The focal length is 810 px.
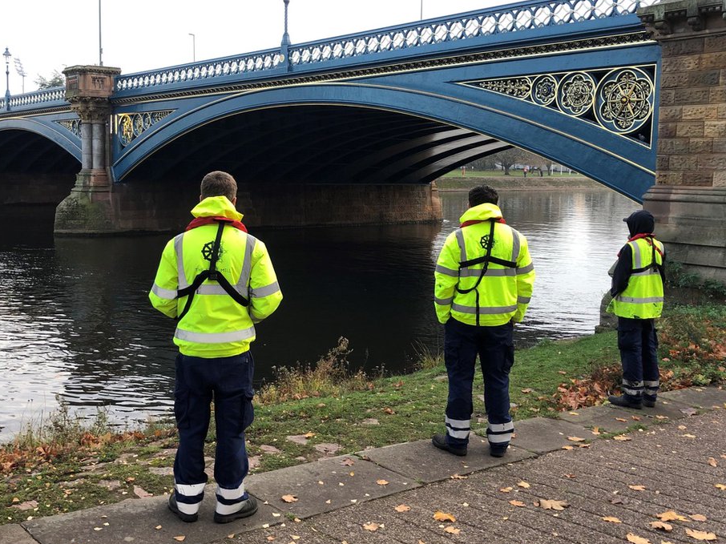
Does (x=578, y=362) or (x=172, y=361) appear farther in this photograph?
(x=172, y=361)

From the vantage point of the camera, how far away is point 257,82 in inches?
888

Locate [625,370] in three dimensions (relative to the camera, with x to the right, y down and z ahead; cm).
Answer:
(202, 76, 632)

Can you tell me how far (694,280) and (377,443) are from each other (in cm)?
735

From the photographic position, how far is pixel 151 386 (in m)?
11.1

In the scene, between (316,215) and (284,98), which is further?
(316,215)

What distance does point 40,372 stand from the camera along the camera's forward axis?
38.2 ft

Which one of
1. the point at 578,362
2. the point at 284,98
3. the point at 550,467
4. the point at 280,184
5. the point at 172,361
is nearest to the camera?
the point at 550,467

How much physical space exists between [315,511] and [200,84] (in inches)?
882

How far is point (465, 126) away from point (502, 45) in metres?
1.84

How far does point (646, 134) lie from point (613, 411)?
7901 millimetres

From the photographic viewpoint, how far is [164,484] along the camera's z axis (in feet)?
15.0

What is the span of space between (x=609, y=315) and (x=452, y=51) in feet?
23.1

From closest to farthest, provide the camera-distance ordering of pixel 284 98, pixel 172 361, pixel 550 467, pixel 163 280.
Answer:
pixel 163 280
pixel 550 467
pixel 172 361
pixel 284 98

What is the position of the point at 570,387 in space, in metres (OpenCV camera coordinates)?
(1.82, 1.01, 7.21)

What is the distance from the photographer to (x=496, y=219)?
202 inches

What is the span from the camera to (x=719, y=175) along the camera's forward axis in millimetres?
11134

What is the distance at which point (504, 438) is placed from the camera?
5.03 metres

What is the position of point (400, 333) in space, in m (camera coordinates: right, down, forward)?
(0.69, 1.15, 15.21)

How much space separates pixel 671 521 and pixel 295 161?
97.3 ft

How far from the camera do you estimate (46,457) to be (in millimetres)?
5377

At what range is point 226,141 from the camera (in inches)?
1155

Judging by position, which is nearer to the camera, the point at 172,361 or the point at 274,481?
the point at 274,481
